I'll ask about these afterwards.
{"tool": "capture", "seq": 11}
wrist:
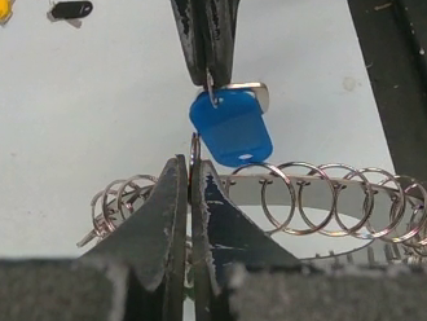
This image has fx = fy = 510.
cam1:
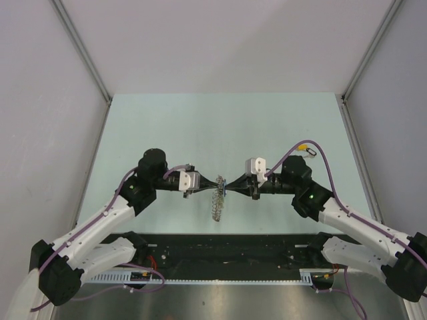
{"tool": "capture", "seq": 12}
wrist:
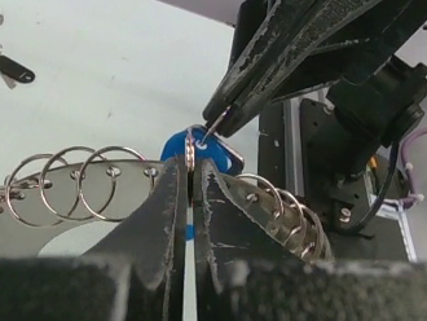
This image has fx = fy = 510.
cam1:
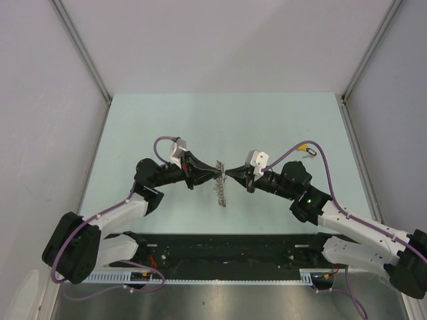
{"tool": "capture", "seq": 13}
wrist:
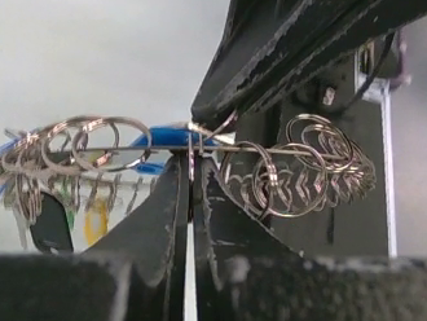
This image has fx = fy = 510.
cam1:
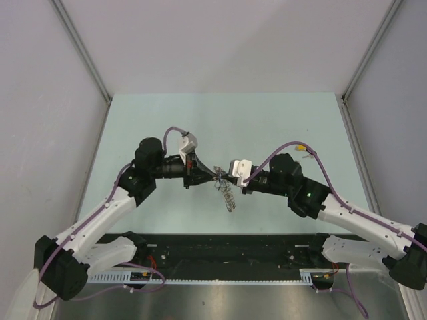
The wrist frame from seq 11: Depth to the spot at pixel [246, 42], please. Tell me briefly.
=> Around 17.6 inches.
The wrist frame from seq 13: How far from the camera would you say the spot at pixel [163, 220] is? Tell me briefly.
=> Approximately 3.8 inches.
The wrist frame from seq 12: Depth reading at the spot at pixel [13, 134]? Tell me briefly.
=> The depth is 17.9 inches.
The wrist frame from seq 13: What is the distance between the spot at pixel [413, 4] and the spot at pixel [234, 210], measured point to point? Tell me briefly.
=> That's roughly 3.2 inches.
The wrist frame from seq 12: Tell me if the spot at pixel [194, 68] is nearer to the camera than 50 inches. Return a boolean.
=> True
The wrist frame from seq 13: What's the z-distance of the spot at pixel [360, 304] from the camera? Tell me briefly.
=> It's roughly 1.3 inches from the lens.
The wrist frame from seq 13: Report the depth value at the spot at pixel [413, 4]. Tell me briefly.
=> Roughly 5.4 inches.
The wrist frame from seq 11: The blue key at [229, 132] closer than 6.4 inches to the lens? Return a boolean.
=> True
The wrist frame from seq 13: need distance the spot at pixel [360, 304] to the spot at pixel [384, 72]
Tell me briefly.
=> Estimated: 23.2 inches.
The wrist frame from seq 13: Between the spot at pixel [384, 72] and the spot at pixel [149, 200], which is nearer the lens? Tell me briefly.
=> The spot at pixel [149, 200] is in front.
